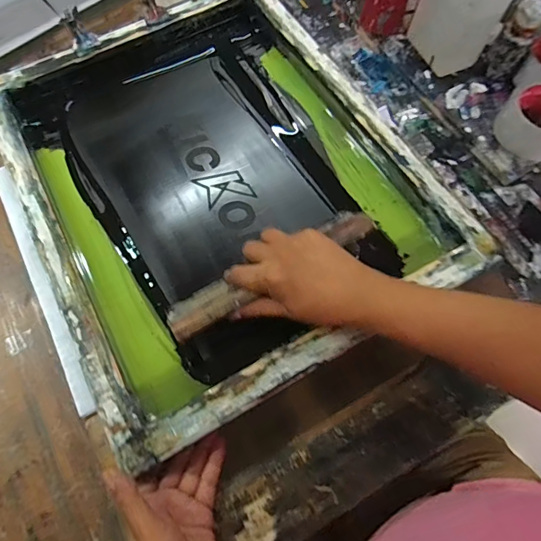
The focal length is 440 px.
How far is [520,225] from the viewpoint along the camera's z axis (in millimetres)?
568

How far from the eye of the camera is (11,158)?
0.534m

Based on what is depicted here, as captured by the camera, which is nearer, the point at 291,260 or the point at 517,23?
the point at 291,260

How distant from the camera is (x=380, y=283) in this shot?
1.378 ft

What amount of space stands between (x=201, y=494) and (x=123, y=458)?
0.085 metres

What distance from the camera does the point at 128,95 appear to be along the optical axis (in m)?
0.655

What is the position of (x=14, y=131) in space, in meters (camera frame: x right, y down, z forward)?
(-0.344, -0.187, 0.549)

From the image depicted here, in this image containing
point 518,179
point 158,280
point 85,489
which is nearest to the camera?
point 85,489

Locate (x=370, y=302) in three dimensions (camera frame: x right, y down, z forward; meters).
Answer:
(0.089, 0.026, 0.409)

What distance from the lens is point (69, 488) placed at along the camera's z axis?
456 mm

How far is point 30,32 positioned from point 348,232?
1202mm

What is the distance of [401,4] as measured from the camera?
599 millimetres

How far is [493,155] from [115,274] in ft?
1.678

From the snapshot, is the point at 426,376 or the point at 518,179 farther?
the point at 518,179

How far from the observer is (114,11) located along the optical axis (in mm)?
1188

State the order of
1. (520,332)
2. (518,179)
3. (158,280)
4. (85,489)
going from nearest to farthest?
(520,332), (85,489), (158,280), (518,179)

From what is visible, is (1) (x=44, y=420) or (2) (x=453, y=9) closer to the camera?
(1) (x=44, y=420)

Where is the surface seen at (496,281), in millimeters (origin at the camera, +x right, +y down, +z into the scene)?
(270, 9, 552)

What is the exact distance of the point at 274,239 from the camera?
0.455 meters

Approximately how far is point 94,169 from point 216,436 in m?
0.379

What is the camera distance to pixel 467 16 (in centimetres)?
53.8

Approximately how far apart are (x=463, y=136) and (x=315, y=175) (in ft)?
0.692

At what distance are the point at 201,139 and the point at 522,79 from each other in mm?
451
